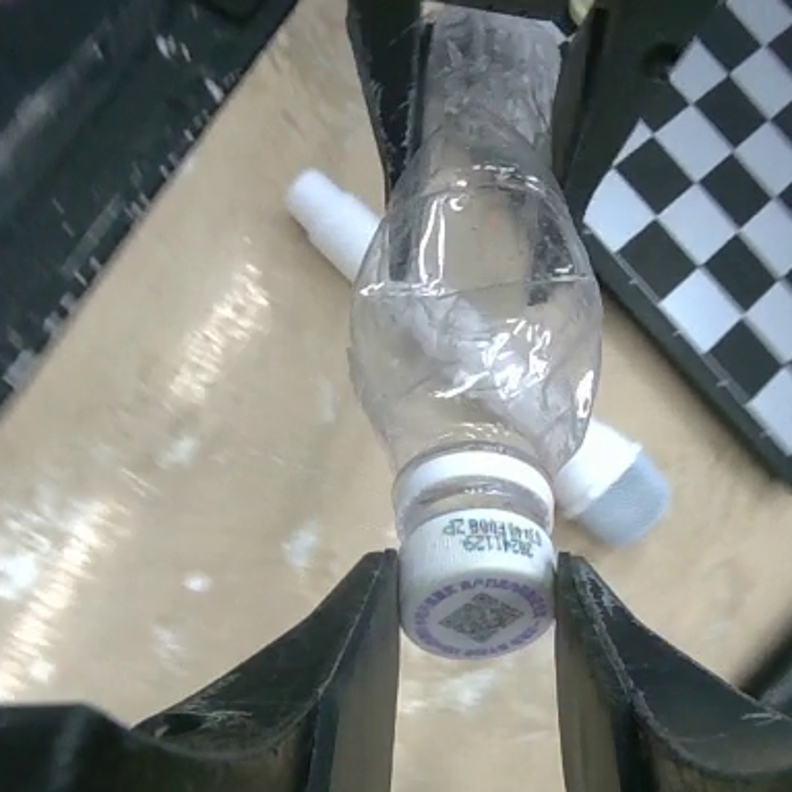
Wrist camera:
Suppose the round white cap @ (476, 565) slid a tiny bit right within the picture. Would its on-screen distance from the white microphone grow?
No

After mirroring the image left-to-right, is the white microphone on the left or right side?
Left

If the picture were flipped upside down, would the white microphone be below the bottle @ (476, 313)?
No

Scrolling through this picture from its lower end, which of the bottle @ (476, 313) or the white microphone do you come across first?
The white microphone

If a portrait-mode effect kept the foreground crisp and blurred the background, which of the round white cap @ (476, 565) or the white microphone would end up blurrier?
The white microphone

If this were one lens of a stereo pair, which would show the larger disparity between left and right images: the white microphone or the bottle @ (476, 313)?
The bottle

